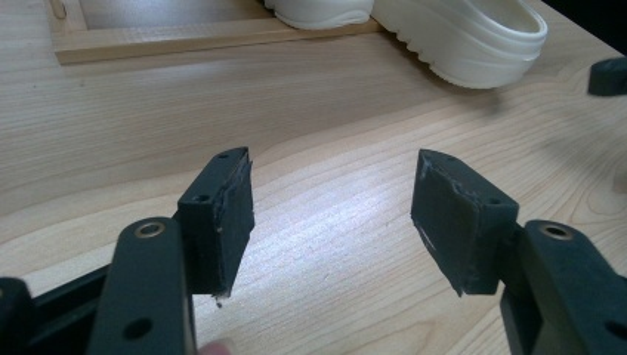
Pixel (473, 93) appears at a camera distance of 288 millimeters.
Seen from the camera, pixel (201, 159) lies at a depth of 180 millimeters.
The estimated depth of pixel (261, 53) from the camera is 249 millimeters.
Pixel (33, 261) has a depth from the camera of 132 millimeters.
Pixel (74, 110) has a depth from the camera of 179 millimeters.
